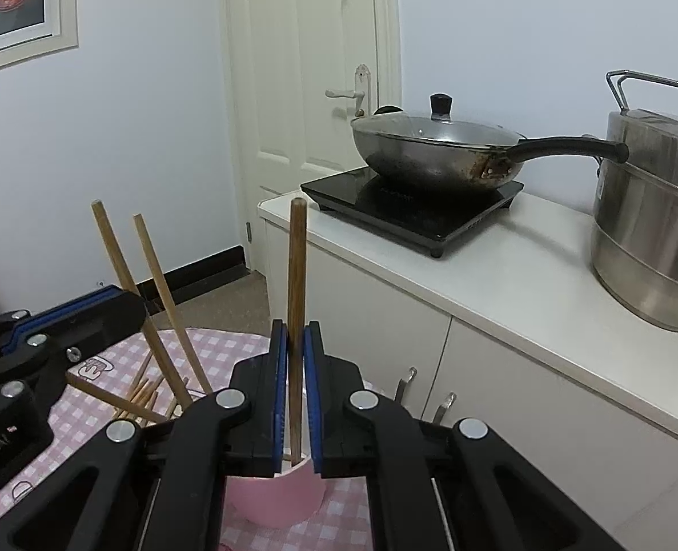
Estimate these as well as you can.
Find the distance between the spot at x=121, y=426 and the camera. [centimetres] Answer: 6.3 centimetres or so.
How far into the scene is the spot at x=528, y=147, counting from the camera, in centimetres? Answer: The depth is 37.8 centimetres.
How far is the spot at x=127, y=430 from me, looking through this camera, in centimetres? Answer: Maybe 6.2 centimetres.
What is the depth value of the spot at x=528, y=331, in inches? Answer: That's 13.1 inches.
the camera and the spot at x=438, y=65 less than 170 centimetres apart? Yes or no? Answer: Yes.
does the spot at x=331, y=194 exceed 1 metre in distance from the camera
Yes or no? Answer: No.
